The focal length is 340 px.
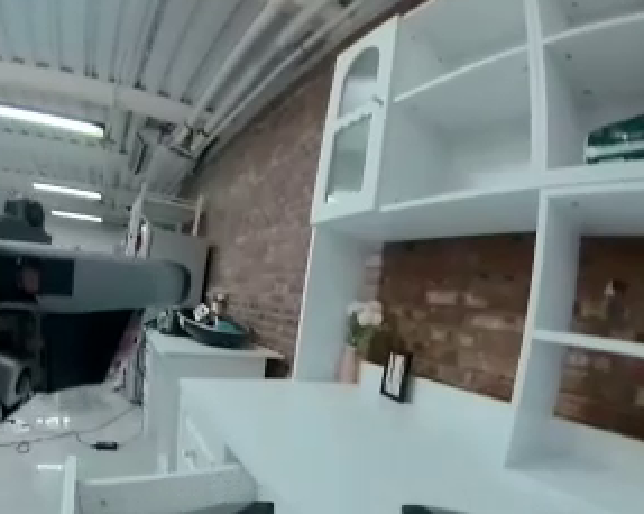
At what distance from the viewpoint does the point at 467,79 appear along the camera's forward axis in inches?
30.70

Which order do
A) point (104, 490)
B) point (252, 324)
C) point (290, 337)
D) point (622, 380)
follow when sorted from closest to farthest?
point (104, 490), point (622, 380), point (290, 337), point (252, 324)

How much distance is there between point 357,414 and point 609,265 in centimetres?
70.5

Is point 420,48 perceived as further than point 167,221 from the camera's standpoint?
No

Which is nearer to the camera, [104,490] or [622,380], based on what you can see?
[104,490]

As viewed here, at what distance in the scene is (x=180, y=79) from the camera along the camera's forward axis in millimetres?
3046

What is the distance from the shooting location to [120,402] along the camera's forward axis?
263.5cm

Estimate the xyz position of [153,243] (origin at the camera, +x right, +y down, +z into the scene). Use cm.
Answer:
(-141.8, -15.2, 278.6)

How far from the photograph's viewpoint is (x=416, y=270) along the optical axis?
1147 millimetres

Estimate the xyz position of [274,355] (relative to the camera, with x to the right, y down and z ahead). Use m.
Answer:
(-0.255, 0.518, 1.750)

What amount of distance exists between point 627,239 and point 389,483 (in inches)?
29.76

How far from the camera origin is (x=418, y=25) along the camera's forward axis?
1001 millimetres

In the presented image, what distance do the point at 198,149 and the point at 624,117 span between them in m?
3.643

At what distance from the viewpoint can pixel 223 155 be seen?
11.391 ft

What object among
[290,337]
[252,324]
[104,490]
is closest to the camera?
[104,490]

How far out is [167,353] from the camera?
4.603 feet

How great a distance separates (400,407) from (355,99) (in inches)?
37.86

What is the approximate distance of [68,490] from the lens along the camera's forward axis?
1.020 feet

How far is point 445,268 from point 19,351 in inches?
41.53

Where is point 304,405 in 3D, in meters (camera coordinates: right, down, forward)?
(-0.047, 0.363, 0.788)

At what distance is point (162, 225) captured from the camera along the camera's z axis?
376.4 centimetres

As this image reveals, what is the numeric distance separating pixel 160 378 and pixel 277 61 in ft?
6.819

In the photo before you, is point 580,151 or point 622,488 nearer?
point 622,488
